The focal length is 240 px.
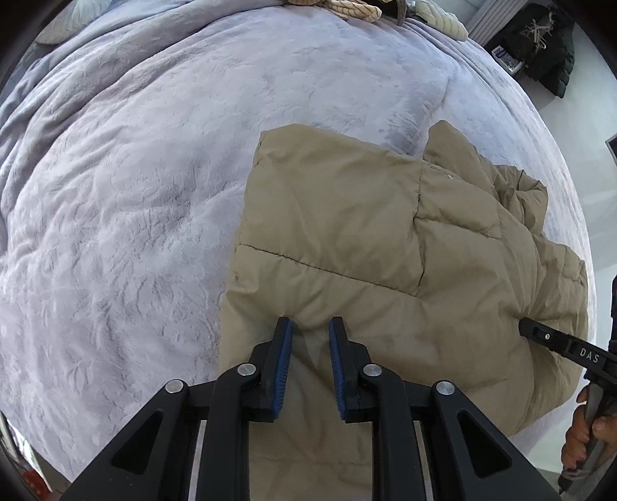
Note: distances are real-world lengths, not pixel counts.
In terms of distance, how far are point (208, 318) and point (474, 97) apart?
26.85 inches

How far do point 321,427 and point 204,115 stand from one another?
1.032 feet

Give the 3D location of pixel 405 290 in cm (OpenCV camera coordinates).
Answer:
(5.6, 1.6, 13.2)

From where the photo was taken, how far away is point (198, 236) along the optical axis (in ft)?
0.615

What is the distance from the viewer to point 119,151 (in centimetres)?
19.0

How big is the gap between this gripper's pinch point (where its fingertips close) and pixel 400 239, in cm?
7.2

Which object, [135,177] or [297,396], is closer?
[297,396]

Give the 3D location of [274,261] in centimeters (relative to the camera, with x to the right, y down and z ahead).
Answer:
(-1.9, 0.0, 12.6)

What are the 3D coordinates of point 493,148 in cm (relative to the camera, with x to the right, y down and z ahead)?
(35.4, -22.0, 32.3)

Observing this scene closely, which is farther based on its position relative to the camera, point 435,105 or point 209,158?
point 435,105

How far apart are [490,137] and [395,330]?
47.9cm

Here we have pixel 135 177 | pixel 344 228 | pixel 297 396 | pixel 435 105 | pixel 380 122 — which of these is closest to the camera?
pixel 297 396

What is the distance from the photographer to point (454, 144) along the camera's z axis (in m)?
0.206

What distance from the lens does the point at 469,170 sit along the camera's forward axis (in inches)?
7.84

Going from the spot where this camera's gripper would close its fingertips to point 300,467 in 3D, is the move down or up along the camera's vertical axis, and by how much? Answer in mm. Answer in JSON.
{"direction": "down", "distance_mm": 80}

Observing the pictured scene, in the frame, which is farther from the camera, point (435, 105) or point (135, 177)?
point (435, 105)

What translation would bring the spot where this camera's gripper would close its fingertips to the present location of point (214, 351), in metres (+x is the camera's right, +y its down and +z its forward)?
(-0.074, 0.034, 0.034)

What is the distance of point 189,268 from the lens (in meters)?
0.178

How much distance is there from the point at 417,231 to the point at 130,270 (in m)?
0.226

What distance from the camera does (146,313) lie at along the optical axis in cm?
16.0

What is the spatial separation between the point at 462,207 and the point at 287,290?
138mm

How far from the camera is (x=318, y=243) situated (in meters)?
0.127

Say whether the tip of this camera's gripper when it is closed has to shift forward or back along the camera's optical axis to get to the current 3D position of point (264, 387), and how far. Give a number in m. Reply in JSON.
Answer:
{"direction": "back", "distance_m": 0.061}

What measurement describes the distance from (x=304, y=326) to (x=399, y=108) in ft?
1.100

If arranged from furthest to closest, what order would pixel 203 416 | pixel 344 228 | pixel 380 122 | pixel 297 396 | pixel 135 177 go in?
1. pixel 380 122
2. pixel 135 177
3. pixel 344 228
4. pixel 297 396
5. pixel 203 416

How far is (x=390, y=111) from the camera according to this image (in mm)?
276

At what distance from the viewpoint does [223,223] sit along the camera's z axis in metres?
0.195
